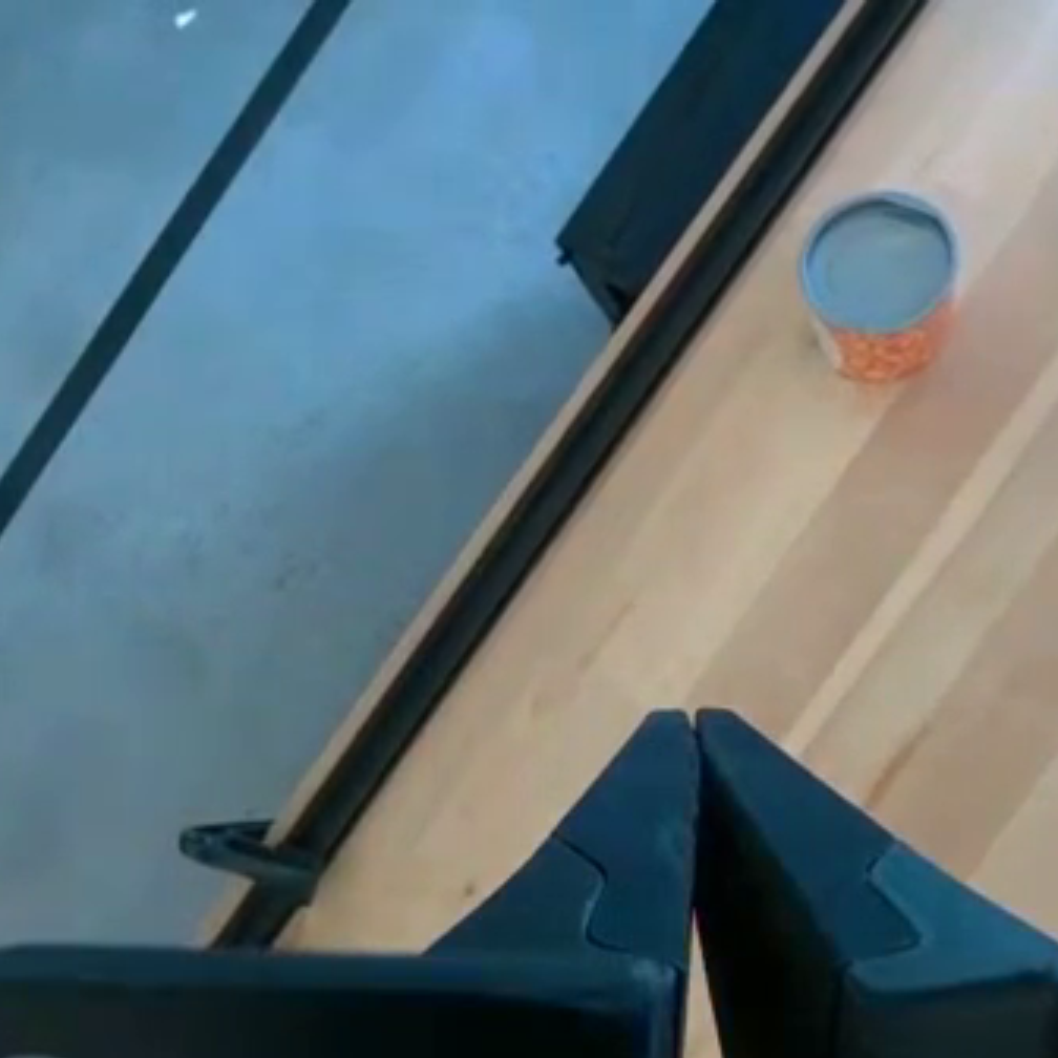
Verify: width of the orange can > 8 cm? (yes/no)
no
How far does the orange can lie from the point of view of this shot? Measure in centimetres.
about 43 cm
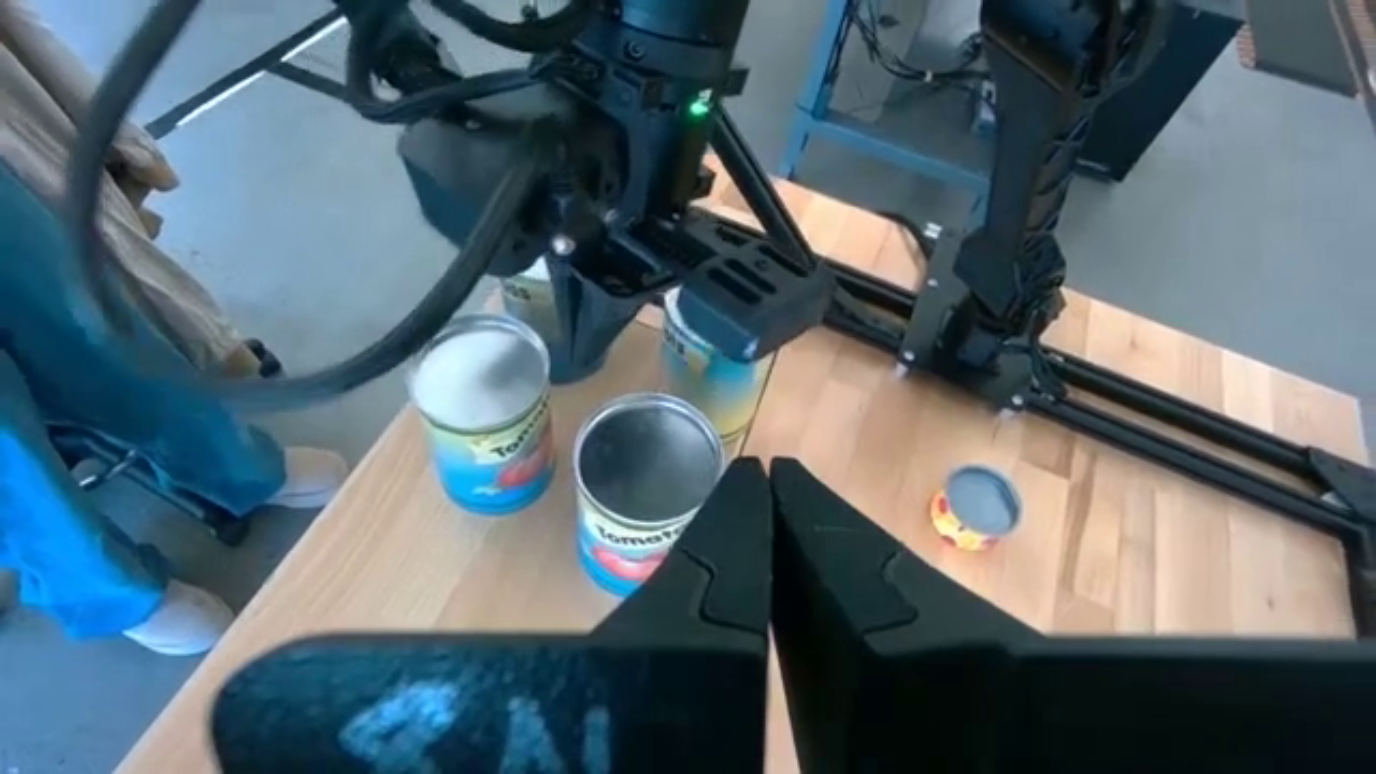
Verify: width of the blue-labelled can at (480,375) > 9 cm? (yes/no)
no
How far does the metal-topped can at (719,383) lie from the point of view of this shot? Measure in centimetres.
about 37 cm
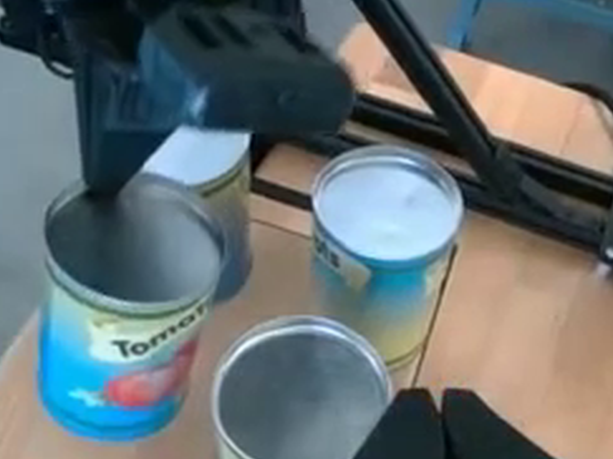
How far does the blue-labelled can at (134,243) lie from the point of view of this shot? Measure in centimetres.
about 30 cm
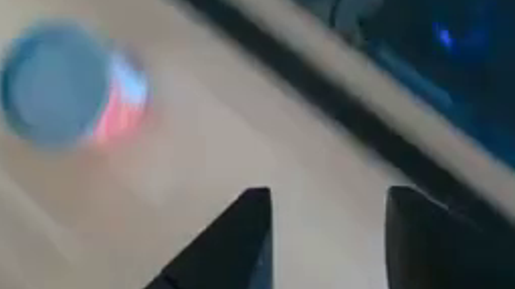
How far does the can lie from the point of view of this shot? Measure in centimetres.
about 34 cm
